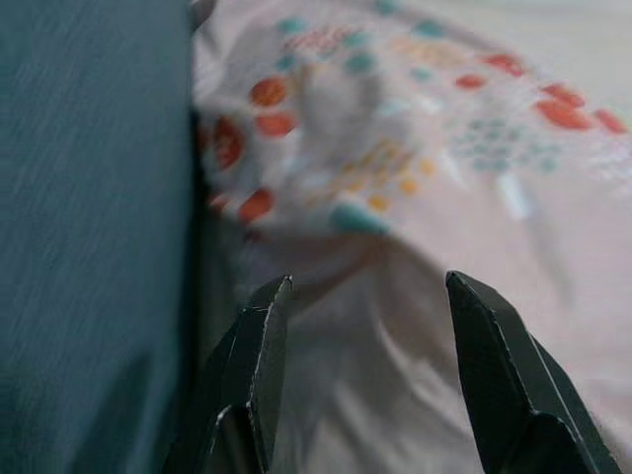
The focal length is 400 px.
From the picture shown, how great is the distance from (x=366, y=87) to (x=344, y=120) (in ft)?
0.10

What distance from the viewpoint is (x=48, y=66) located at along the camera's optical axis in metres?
0.11

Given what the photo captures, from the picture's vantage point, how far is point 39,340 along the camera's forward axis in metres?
0.10

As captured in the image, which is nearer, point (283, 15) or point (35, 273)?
point (35, 273)

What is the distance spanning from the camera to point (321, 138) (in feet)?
0.84

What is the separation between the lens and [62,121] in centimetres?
11.6

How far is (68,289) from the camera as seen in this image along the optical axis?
118mm

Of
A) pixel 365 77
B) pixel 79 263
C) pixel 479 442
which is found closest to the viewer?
pixel 479 442

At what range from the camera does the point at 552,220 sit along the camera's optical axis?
0.20 metres

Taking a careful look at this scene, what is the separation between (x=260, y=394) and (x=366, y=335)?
0.411ft

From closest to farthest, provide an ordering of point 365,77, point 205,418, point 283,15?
point 205,418 → point 365,77 → point 283,15

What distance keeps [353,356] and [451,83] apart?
0.637ft

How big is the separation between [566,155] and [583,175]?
0.050 feet

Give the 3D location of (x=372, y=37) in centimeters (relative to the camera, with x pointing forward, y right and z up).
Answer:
(31.6, 4.1, 15.8)

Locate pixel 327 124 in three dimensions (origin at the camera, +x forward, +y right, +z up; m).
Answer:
(0.259, 0.004, 0.073)

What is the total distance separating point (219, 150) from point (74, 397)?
21.7cm

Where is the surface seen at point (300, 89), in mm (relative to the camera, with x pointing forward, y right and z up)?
(290, -14, 107)

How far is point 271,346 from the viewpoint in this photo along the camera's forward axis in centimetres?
8.8

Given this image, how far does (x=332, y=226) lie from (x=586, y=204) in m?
0.13

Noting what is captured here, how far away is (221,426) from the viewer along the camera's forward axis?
6.7cm

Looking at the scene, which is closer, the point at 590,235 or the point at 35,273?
the point at 35,273

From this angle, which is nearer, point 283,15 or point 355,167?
point 355,167

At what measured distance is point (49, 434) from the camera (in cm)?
10.9
